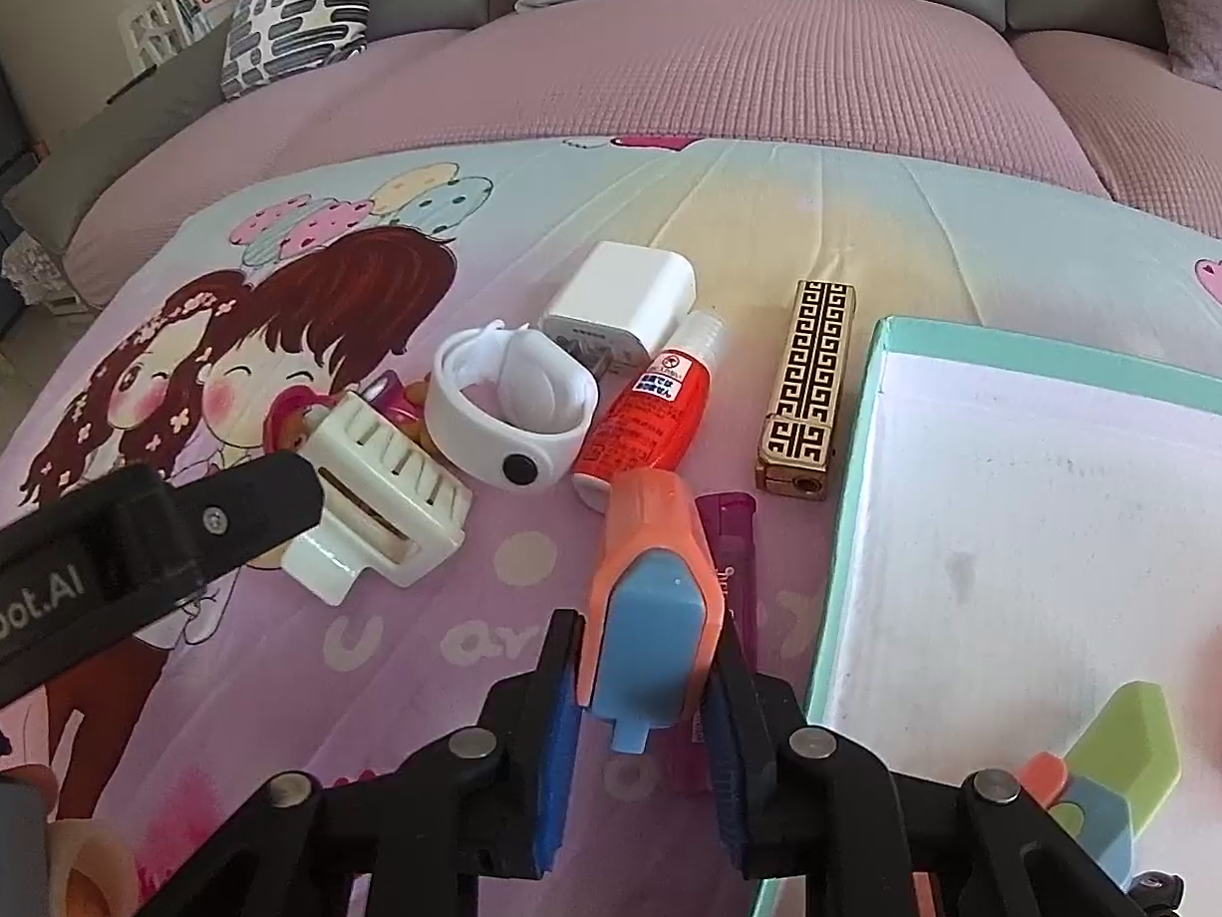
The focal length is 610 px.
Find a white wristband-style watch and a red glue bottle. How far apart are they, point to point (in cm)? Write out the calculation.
White wristband-style watch: at (519, 449), depth ~ 15.8 cm
Red glue bottle: at (647, 431), depth ~ 17.5 cm
Difference across the image ~ 3.4 cm
Depth difference = 17.5 - 15.8 = 1.7 cm
Straight-line distance = sqrt(difference across the image**2 + depth difference**2) = sqrt(3.4**2 + 1.7**2) = 3.8 cm
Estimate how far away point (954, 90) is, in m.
0.343
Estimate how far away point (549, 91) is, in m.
0.417
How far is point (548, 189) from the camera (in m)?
0.293
